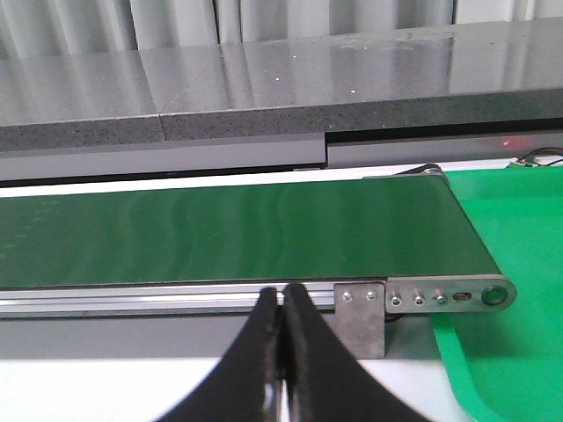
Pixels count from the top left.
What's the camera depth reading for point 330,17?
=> 1.08 m.
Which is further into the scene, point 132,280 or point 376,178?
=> Point 376,178.
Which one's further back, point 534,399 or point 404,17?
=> Point 404,17.
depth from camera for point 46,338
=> 0.37 m.
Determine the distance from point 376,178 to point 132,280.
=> 0.24 m.
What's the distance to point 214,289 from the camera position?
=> 0.30 m.
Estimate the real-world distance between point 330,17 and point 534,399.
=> 0.99 m.
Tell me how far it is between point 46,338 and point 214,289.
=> 0.17 m.
